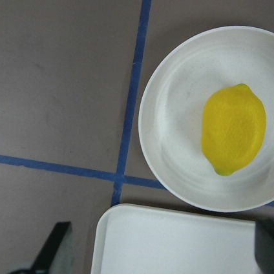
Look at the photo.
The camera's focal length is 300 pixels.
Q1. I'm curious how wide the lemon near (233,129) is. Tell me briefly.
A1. About 5.9 cm.

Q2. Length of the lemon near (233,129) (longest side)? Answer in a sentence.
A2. It measures roughly 8.5 cm.

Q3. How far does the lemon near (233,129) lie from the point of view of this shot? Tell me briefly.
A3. Looks like 28.2 cm.

